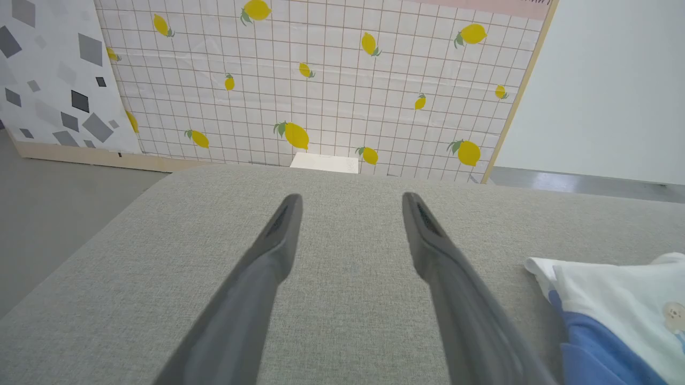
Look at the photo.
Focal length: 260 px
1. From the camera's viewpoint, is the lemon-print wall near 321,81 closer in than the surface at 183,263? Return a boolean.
False
